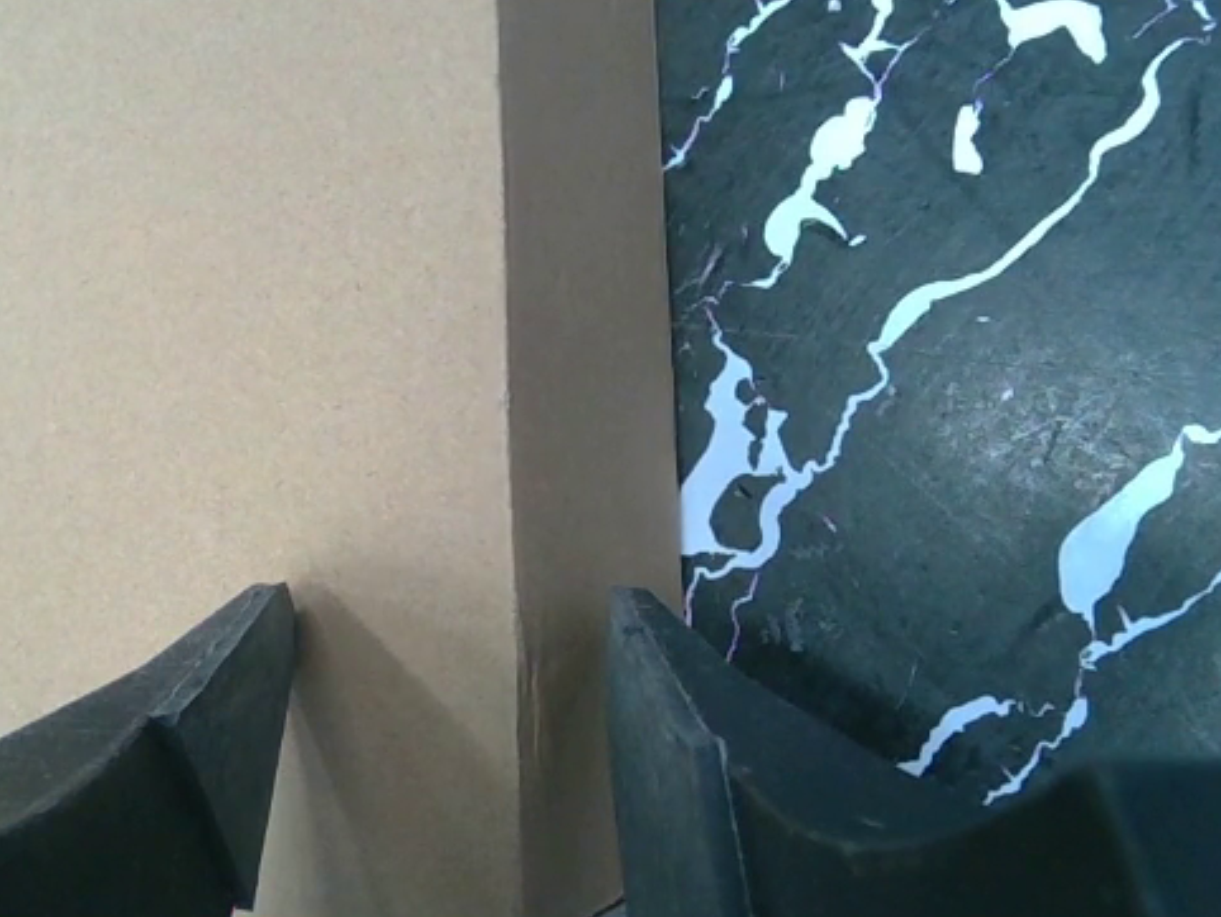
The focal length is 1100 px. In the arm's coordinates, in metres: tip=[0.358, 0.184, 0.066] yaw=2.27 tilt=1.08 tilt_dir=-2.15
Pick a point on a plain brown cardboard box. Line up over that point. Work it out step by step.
Plain brown cardboard box: at (188, 310)
Spot straight below the gripper: (443, 609)
Gap right in the picture: about -0.037 m
Gap up in the picture: about 0.044 m
Picture right, in the arm's axes = (cos(yaw), sin(yaw)) = (cos(2.27), sin(2.27)) = (-0.644, 0.765)
Picture up, in the arm's axes = (-sin(yaw), cos(yaw)) = (-0.765, -0.644)
Move = gap right * picture right + gap up * picture up = -0.037 * (-0.644, 0.765) + 0.044 * (-0.765, -0.644) = (-0.010, -0.057) m
New position = tip + move = (0.358, 0.184) + (-0.010, -0.057) = (0.348, 0.127) m
Distance to move = sqrt((-0.010)^2 + (-0.057)^2) = 0.058 m
Lined up before the move (within 0.02 m)? 0.058 >= 0.02, so no
